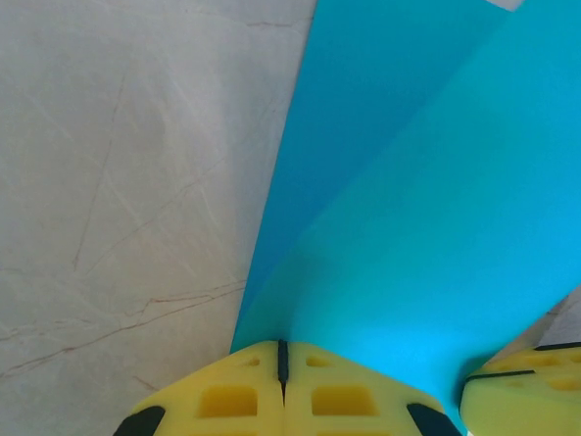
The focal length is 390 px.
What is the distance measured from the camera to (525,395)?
0.370ft

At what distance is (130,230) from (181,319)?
0.022 metres

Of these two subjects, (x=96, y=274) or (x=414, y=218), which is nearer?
(x=96, y=274)

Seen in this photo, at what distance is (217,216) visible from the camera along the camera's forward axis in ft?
0.255

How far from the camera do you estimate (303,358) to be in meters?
0.080

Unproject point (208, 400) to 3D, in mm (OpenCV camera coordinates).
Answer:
(-15, 33, 69)

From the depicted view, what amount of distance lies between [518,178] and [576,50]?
40 mm

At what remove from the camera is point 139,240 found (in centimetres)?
7.2

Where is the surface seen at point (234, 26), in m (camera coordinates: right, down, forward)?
(-0.010, -0.035, 0.070)

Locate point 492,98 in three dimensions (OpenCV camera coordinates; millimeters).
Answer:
(55, -32, 105)

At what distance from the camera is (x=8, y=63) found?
2.22 inches

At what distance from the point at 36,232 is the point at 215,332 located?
0.133 feet

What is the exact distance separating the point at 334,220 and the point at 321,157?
1.5cm

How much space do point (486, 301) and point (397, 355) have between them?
0.039 meters

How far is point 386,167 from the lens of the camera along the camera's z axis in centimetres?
9.4

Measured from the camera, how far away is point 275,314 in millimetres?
90

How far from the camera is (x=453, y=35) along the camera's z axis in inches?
3.71

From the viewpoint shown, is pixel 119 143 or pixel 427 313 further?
pixel 427 313

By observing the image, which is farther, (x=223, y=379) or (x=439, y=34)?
(x=439, y=34)

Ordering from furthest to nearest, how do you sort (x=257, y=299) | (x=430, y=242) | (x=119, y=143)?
(x=430, y=242) → (x=257, y=299) → (x=119, y=143)

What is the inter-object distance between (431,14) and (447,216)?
0.051 metres

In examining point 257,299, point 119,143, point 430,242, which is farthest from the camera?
point 430,242

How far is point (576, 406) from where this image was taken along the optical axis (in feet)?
0.334
